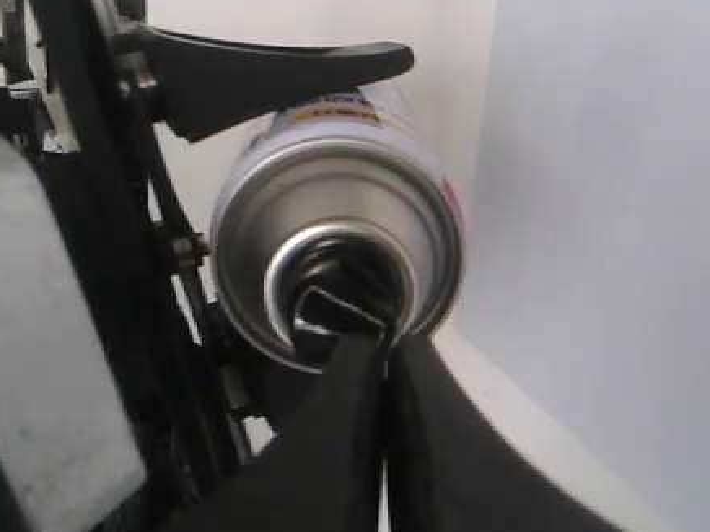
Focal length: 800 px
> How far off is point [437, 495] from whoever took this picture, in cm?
7.5 centimetres
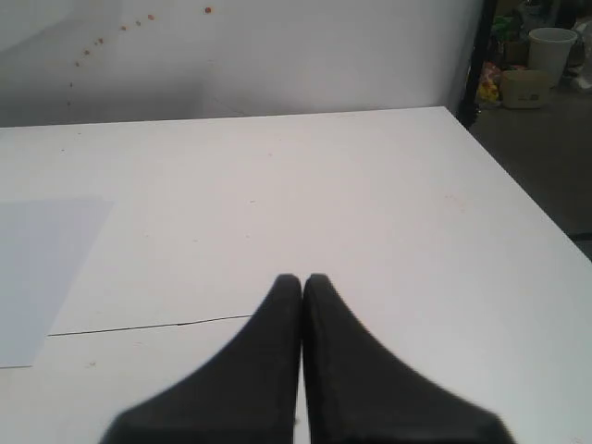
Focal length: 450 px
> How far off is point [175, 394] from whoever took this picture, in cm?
6.2 centimetres
